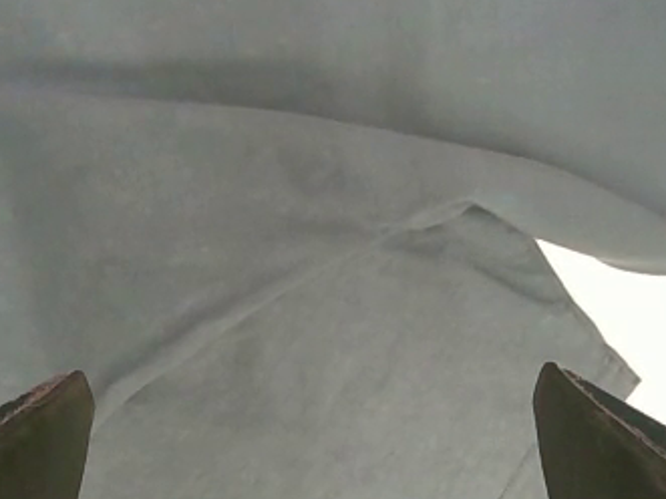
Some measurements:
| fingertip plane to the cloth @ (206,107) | 14.8 cm |
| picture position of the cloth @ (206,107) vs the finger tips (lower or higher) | Higher |
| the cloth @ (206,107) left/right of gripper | Left |
